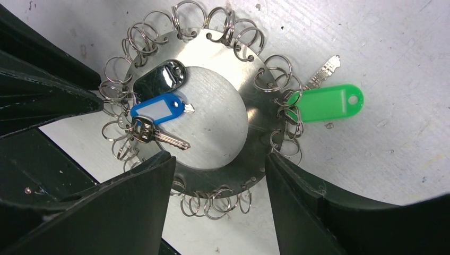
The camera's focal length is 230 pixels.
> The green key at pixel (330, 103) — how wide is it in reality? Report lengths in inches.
It's about 0.8 inches across.
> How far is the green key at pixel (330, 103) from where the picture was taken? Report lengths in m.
0.153 metres, roughly.
